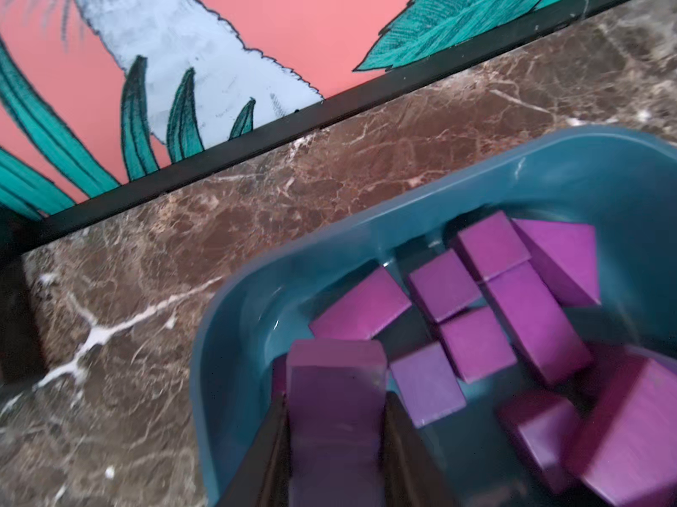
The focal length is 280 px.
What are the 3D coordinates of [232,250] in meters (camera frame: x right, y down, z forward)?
(-0.079, -0.002, 0.212)

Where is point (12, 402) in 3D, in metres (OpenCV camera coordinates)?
(-0.238, 0.103, 0.209)

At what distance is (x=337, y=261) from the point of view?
168 millimetres

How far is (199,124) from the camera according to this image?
0.233m

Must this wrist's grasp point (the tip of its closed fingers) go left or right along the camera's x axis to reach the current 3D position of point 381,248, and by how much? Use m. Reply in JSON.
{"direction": "right", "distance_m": 0.026}

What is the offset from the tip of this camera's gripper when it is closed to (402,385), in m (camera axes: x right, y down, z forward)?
(0.034, 0.016, 0.054)

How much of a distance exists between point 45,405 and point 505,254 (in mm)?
323

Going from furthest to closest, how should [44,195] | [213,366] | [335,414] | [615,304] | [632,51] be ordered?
[44,195] > [632,51] > [615,304] > [213,366] > [335,414]

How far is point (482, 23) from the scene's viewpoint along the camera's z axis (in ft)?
0.792

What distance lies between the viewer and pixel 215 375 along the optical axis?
13.8 cm

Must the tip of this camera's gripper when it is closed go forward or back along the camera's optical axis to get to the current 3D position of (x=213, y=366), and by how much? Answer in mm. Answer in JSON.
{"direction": "forward", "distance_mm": 41}

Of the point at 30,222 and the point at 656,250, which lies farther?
the point at 30,222

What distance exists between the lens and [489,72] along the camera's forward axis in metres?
0.216

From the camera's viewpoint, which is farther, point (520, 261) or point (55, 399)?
point (55, 399)

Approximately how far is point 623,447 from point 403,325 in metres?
0.105

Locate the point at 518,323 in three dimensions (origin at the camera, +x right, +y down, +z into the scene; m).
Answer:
(0.102, 0.037, 0.163)

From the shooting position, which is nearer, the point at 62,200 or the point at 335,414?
the point at 335,414

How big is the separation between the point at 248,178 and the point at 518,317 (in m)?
0.204

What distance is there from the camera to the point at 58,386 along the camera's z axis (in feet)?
0.680

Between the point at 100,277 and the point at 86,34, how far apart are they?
6.07 inches

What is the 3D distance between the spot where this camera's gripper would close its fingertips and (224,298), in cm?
7.2

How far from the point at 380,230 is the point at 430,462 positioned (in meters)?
0.101

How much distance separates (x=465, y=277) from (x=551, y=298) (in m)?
0.053

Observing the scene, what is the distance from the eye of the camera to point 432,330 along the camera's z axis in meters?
0.170

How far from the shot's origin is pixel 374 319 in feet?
0.567

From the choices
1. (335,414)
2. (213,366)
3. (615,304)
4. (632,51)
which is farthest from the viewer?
(632,51)

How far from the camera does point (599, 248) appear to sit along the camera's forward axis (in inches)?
6.71
